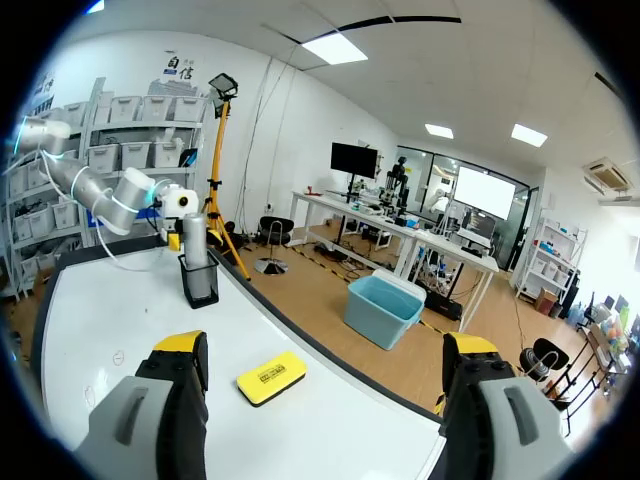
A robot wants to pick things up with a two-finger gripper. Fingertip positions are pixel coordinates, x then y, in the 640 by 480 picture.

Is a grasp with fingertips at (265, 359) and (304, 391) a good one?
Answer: Yes

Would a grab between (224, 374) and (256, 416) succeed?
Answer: No

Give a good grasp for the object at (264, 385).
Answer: [[258, 363], [294, 398]]

